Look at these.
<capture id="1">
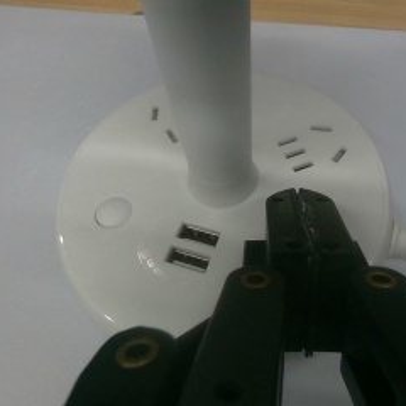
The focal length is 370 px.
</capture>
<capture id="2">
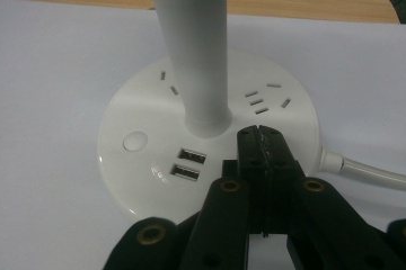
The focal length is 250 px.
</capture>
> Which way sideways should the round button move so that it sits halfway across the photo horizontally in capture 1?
Right
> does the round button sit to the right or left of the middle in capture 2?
Left
